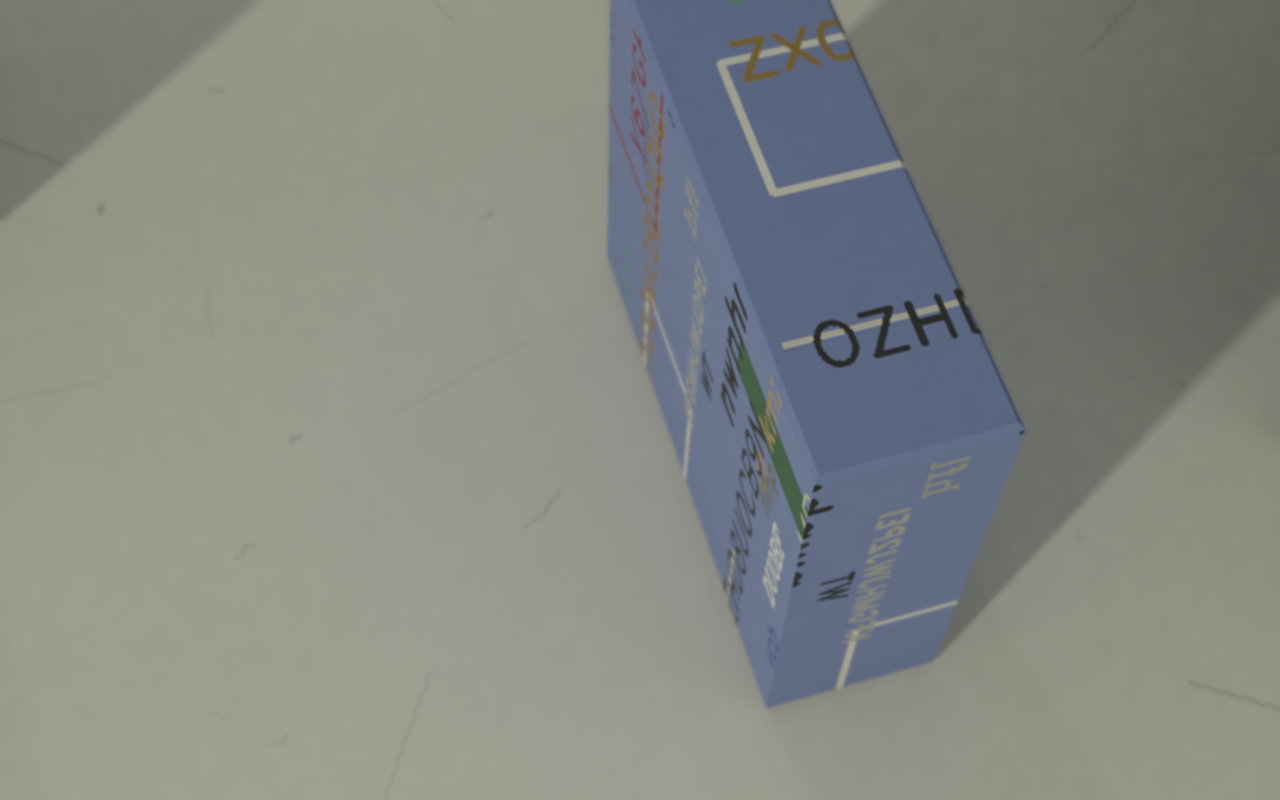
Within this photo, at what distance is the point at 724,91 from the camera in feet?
0.821

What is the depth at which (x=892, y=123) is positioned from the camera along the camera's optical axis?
340 mm

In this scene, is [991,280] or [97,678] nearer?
[97,678]

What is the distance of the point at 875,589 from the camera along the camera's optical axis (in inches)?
10.10

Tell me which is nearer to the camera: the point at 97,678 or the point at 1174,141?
the point at 97,678

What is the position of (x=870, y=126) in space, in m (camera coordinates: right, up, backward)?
(0.029, 0.035, -0.248)

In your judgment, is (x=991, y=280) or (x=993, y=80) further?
(x=993, y=80)

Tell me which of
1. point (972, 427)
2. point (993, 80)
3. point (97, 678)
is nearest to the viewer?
point (972, 427)

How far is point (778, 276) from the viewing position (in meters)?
0.236

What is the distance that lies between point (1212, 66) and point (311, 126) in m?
0.161

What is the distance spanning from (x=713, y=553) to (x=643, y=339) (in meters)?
0.037

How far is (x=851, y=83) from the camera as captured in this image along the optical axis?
25.1 centimetres

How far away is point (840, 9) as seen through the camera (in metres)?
0.353

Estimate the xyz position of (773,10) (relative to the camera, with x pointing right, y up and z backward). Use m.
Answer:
(0.018, 0.052, -0.257)

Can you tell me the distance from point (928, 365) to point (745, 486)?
0.129ft

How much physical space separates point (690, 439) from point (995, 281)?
0.219ft

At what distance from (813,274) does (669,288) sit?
45 mm

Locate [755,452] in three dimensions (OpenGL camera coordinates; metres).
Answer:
(0.015, -0.007, -0.249)

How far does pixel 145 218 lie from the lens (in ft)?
1.072

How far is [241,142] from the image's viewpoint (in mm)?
335

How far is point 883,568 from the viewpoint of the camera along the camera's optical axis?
0.251 metres

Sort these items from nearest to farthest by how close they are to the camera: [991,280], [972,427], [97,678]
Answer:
[972,427]
[97,678]
[991,280]

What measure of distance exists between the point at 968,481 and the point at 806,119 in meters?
0.051
